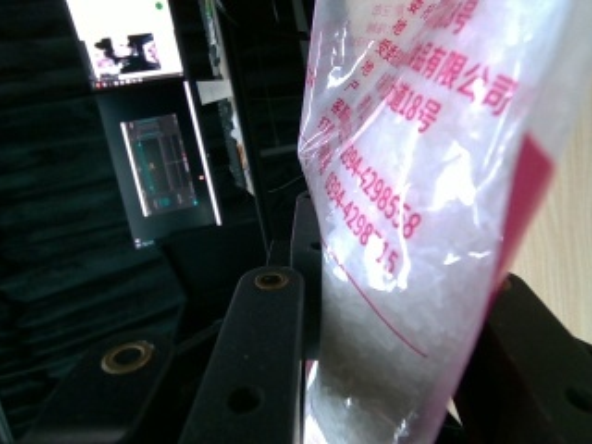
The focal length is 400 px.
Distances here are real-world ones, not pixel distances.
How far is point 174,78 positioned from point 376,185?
185.8cm

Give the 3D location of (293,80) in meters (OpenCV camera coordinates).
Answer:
(-0.009, -0.665, 1.896)

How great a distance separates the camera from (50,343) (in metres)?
2.202

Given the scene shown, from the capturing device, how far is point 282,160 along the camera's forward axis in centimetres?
170.1

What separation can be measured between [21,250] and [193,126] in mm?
1128

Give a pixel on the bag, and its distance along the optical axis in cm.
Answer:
(404, 185), 6.3 cm

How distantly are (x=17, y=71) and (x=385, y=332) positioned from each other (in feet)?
7.966

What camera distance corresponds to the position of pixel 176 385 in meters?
0.064

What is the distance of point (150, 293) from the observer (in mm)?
2204

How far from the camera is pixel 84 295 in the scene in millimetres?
2173

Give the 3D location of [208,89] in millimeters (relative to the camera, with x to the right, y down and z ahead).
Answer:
(-298, -455, 1414)

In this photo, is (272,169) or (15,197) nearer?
(272,169)

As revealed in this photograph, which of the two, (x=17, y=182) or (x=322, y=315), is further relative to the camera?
(x=17, y=182)

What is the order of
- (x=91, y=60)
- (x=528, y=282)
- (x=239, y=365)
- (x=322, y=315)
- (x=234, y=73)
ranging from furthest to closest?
(x=91, y=60), (x=234, y=73), (x=528, y=282), (x=322, y=315), (x=239, y=365)

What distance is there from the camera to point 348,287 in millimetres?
73

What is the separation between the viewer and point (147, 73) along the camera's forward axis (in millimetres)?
1699

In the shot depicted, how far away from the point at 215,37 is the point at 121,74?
0.574 meters

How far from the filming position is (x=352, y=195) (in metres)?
0.074
